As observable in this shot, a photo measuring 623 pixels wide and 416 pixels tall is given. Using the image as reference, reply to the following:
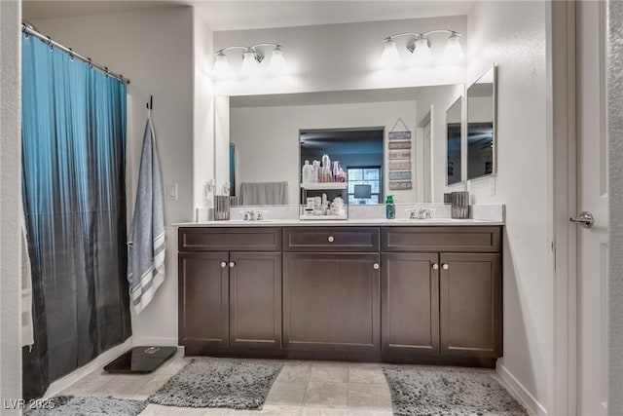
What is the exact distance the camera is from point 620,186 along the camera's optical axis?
518mm

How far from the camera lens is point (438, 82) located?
2.54m

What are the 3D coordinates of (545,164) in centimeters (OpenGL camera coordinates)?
(108, 20, -151)

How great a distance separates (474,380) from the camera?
190cm

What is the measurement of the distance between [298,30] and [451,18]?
1.20m

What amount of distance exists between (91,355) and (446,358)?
221cm

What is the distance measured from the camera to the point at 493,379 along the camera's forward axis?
6.28 ft

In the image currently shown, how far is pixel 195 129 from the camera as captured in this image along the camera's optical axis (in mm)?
2438

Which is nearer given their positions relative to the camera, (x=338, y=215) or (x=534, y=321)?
(x=534, y=321)

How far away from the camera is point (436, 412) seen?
159cm

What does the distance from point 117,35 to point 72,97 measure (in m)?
0.89

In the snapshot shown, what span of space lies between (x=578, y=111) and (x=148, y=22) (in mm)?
2781

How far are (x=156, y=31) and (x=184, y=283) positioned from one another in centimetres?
188

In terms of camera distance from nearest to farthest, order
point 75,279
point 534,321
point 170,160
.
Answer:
point 534,321 → point 75,279 → point 170,160

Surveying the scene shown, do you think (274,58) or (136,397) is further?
(274,58)

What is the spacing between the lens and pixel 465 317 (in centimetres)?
198

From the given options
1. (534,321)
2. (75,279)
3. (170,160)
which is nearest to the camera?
(534,321)

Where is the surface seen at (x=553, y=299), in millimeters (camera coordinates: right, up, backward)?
(1081, -409, -1458)

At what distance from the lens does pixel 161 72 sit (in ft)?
8.03

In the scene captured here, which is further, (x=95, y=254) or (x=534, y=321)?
(x=95, y=254)

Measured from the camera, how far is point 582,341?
1404 millimetres

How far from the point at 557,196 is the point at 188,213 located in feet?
7.31

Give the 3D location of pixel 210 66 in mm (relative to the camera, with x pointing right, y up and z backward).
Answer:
(-830, 1163, -2689)
